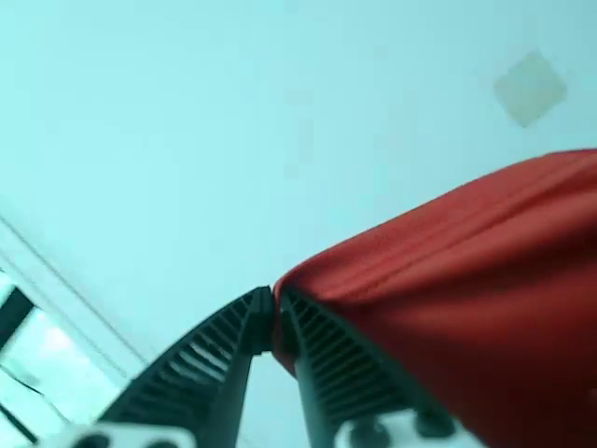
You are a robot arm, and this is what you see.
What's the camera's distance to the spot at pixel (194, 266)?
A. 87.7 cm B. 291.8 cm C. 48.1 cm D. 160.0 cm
C
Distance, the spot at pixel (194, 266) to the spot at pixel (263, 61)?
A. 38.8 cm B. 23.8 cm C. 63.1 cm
B
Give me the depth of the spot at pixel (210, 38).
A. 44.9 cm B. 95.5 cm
A
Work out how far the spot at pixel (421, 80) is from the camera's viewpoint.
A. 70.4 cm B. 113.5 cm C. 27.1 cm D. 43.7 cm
D
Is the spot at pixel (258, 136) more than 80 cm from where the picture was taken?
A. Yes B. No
B
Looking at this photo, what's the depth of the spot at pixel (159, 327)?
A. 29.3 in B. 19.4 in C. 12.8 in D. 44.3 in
B
